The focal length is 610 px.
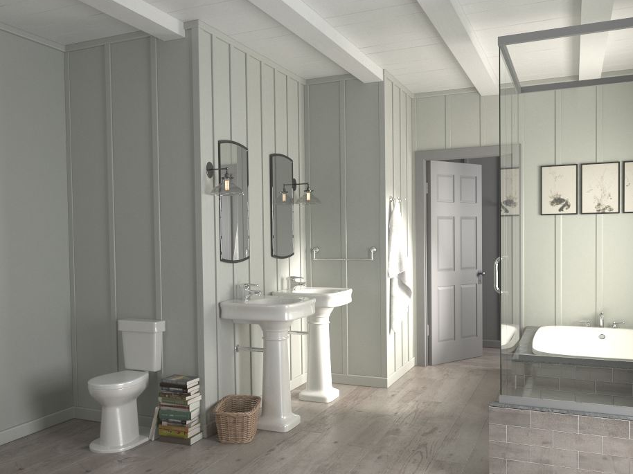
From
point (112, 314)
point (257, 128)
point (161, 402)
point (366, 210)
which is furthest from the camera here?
point (366, 210)

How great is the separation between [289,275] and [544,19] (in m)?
2.73

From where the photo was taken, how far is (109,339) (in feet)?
14.3

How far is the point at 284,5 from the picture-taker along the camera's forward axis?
358 cm

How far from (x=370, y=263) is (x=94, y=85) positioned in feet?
8.83

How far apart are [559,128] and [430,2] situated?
109cm

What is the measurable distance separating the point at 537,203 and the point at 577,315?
1.93ft

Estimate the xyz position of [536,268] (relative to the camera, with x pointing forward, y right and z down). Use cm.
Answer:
(318, 112, 16)

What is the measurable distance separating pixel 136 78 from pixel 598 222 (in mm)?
3058

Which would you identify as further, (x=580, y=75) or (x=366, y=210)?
(x=366, y=210)

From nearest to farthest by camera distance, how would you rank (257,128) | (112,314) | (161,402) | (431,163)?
(161,402) < (112,314) < (257,128) < (431,163)

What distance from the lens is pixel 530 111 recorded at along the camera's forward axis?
319 cm

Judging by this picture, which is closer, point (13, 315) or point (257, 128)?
point (13, 315)

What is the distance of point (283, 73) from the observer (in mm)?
5233

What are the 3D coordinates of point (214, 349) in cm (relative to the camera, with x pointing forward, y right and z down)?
(417, -70, 78)

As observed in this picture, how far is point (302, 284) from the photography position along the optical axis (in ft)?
16.8

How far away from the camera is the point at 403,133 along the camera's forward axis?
6.02 metres

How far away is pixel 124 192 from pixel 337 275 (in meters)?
2.12

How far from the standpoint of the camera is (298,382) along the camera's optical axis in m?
5.43

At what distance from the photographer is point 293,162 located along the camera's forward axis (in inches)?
214

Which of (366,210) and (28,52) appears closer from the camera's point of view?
(28,52)

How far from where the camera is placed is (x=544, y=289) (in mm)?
3167

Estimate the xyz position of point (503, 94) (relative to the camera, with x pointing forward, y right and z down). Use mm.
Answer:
(3238, 964, -734)
